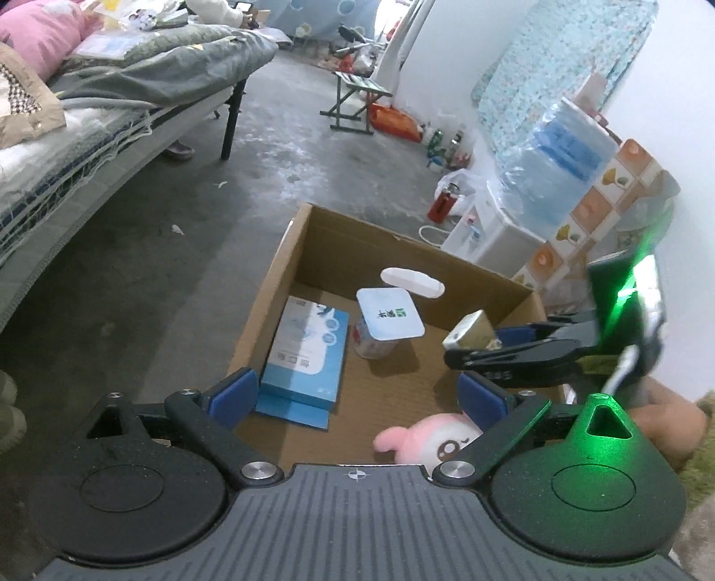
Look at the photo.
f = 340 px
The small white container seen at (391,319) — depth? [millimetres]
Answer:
Looks like 319 millimetres.
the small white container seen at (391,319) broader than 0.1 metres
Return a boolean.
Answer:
false
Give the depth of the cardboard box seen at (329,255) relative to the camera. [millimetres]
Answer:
I'd say 339 millimetres.
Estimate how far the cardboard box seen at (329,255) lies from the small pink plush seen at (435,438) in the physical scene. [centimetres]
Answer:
Somewhere around 20.2 centimetres.
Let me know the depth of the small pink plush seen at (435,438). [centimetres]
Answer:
24.2 centimetres from the camera.
